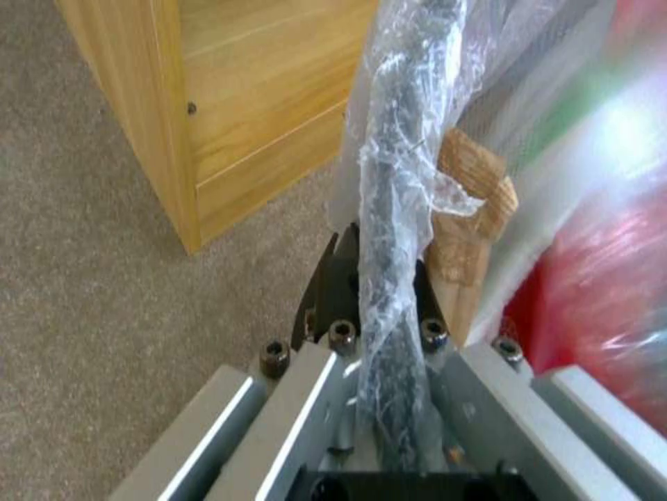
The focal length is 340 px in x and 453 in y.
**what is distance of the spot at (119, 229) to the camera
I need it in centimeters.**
41.7 centimeters

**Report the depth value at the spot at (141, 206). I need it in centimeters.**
43.2 centimeters

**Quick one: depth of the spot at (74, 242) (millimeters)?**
394 millimeters

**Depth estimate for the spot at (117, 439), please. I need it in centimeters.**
34.1 centimeters

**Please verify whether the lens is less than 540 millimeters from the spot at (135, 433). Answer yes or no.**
yes

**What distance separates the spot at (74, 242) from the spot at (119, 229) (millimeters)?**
48 millimeters

